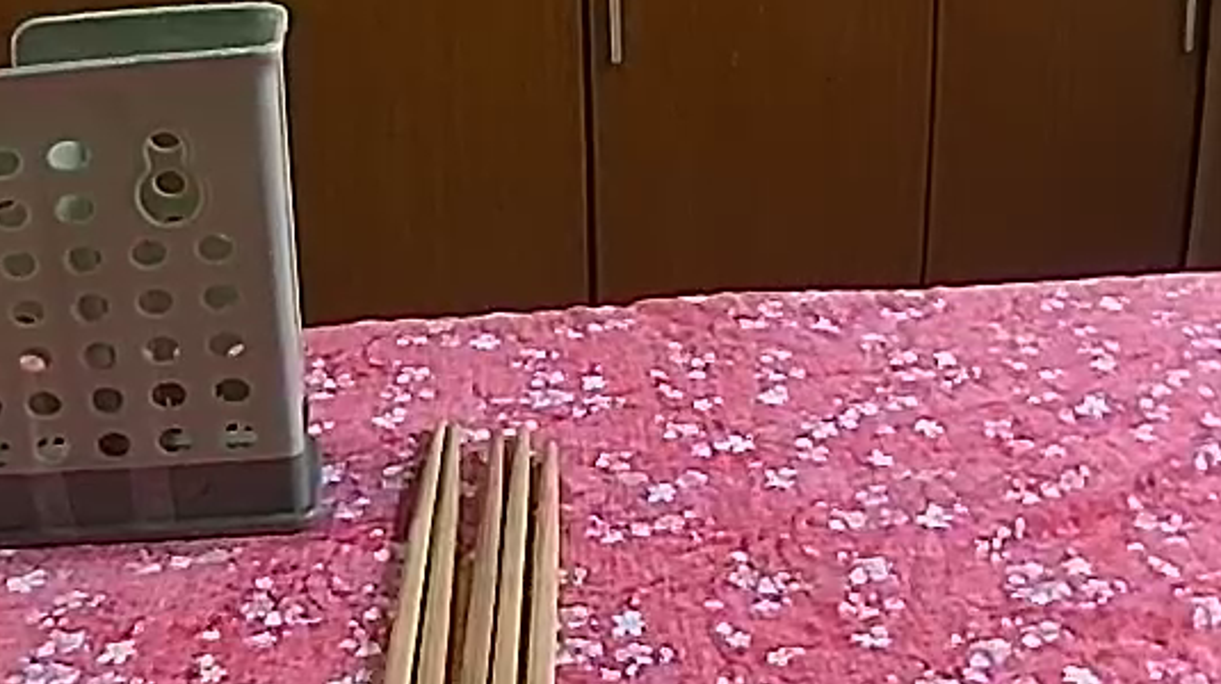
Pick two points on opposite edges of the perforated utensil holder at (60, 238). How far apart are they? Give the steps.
Actual size ≈ 15.6 cm
Edges: (38, 18), (73, 539)
Size in pixels = √((73 − 38)² + (539 − 18)²) = 522 px
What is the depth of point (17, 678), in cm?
34.3
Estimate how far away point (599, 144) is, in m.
1.608
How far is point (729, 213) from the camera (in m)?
1.653
